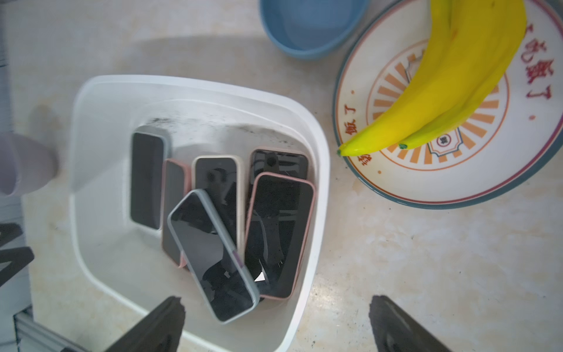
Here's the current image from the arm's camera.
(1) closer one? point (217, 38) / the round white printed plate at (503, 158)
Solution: round white printed plate at (503, 158)
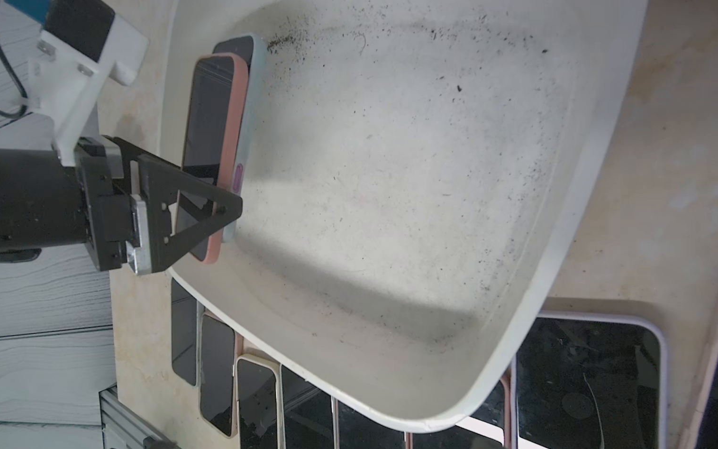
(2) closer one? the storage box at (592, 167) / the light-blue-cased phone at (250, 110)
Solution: storage box
